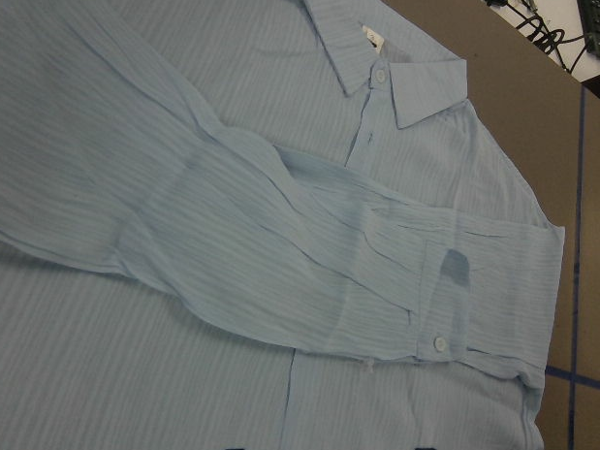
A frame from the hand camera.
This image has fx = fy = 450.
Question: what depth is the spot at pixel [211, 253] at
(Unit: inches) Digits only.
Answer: 12.0

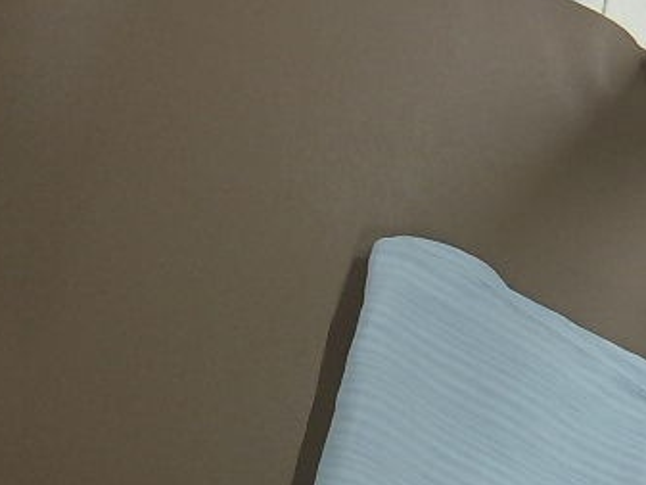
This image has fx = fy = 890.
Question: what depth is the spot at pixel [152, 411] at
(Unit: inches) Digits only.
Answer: 12.6

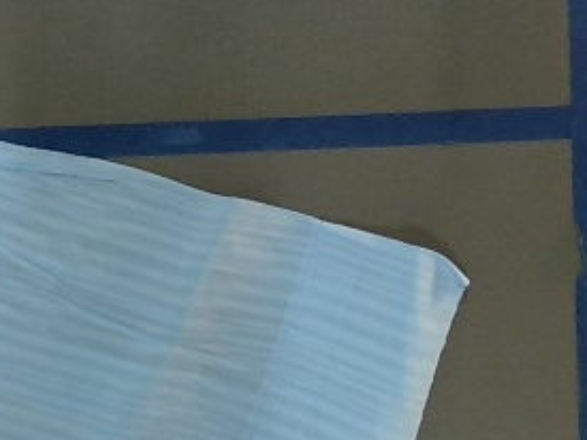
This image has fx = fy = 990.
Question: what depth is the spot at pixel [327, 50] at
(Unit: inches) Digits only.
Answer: 11.8

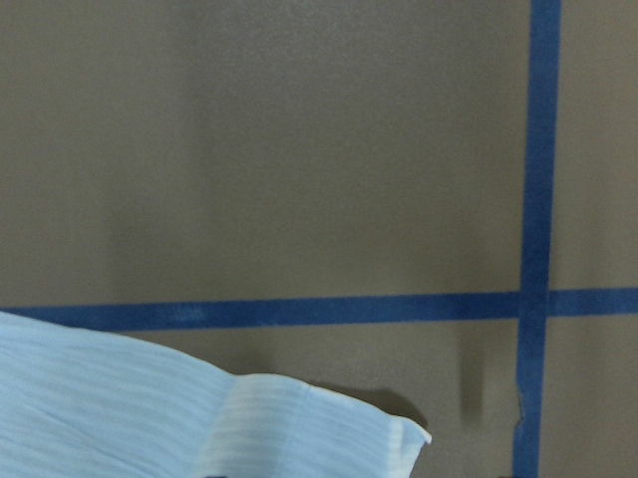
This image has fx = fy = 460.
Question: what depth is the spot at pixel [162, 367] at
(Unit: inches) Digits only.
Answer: 6.4

